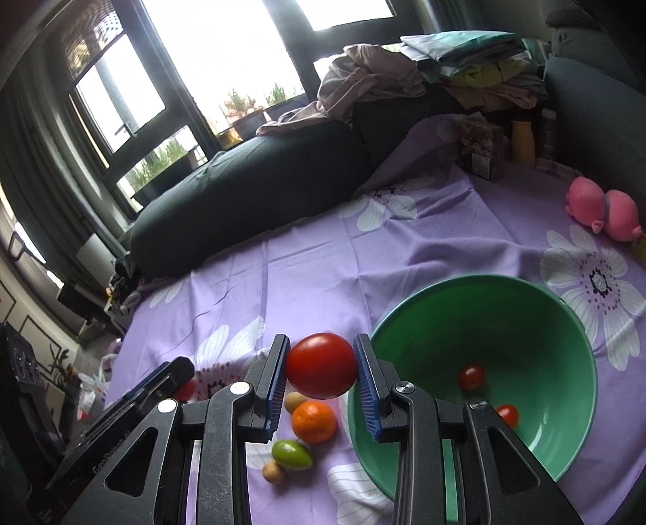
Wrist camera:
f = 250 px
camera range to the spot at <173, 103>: 804 mm
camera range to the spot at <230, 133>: 1092 mm
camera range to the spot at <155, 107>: 836 mm
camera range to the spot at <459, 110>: 429 mm
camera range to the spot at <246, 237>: 595 mm
